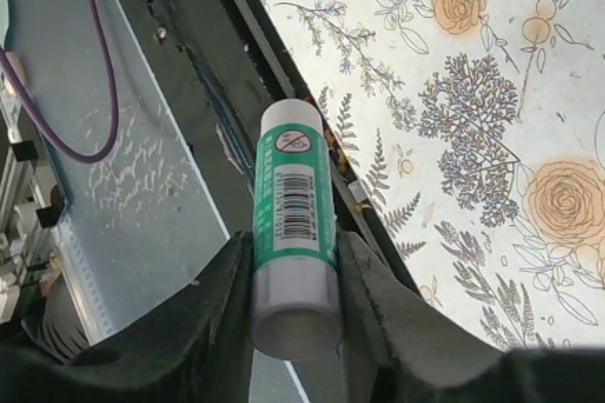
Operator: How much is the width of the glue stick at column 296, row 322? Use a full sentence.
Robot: The real-world width of the glue stick at column 296, row 322 is close to 0.018 metres.
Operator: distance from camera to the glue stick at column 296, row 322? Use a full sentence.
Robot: The estimated depth of the glue stick at column 296, row 322 from the camera is 0.118 metres.
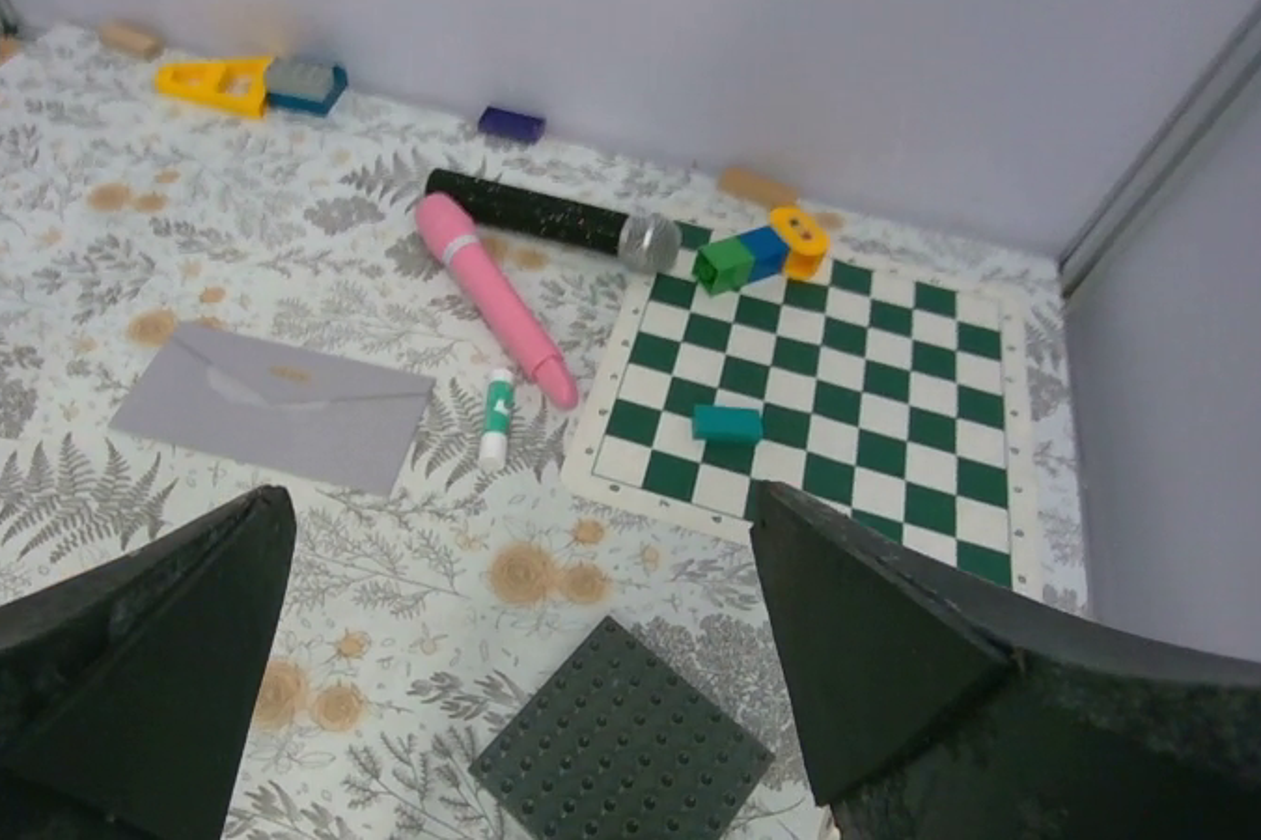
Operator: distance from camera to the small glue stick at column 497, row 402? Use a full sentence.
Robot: The estimated depth of the small glue stick at column 497, row 402 from the camera is 0.603 metres.
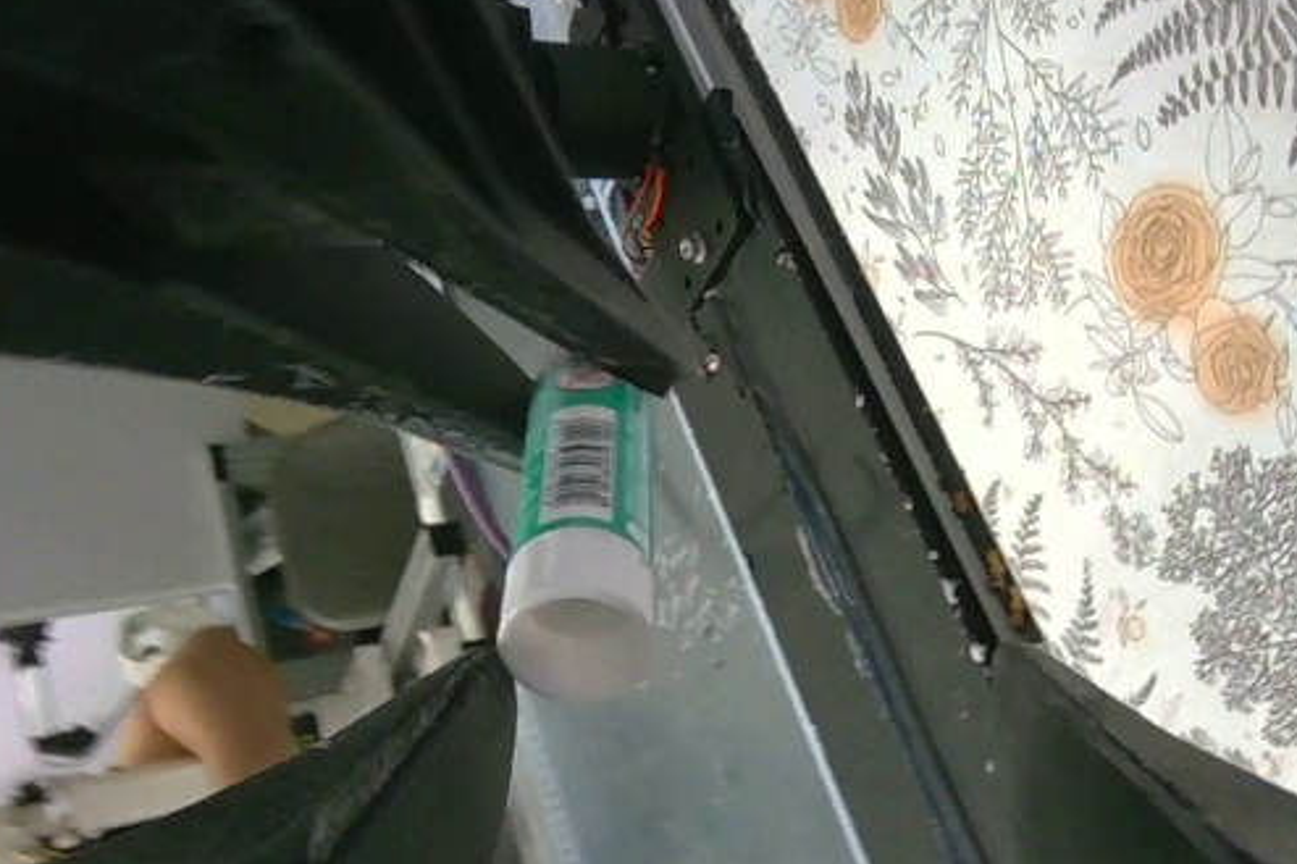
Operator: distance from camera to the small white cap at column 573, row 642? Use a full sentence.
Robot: The estimated depth of the small white cap at column 573, row 642 from the camera is 0.140 metres.
